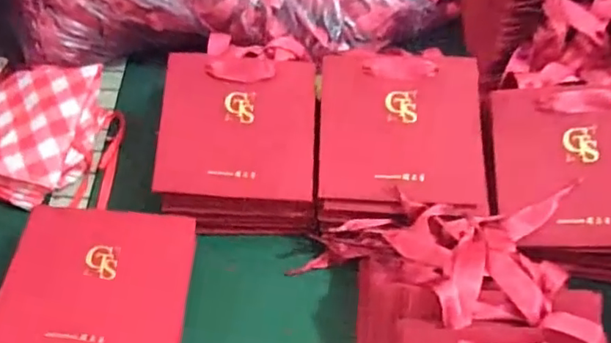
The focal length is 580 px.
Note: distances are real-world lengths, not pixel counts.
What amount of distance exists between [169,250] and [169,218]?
2.9 cm

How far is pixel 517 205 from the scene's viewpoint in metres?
0.52

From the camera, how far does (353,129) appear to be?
0.53m

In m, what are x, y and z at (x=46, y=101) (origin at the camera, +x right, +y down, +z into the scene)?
(-0.263, -0.072, 0.567)

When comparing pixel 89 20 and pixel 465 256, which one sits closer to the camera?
pixel 465 256

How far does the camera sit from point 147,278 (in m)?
0.46

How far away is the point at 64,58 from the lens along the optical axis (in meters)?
0.61

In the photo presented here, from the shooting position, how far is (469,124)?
0.53 metres

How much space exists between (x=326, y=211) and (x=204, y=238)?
11.4cm

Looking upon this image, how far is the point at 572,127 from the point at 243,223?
0.980ft

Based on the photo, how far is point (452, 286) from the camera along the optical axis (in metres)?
0.43

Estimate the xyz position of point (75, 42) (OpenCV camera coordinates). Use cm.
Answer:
(-25.1, -14.1, 61.3)

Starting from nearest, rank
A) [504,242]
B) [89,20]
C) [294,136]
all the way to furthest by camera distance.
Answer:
[504,242], [294,136], [89,20]

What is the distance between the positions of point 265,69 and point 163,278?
0.22 m

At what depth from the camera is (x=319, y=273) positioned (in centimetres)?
53.3

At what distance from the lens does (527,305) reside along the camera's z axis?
432 millimetres

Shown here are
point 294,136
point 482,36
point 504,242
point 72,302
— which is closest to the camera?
point 72,302

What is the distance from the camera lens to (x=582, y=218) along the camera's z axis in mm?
522

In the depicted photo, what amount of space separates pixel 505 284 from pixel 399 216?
101 mm

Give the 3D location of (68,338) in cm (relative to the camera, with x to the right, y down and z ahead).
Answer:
(-17.9, 12.7, 41.9)

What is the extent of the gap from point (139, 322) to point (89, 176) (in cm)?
19.6

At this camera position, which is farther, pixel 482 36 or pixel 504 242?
pixel 482 36

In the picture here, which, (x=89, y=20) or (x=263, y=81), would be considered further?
(x=89, y=20)
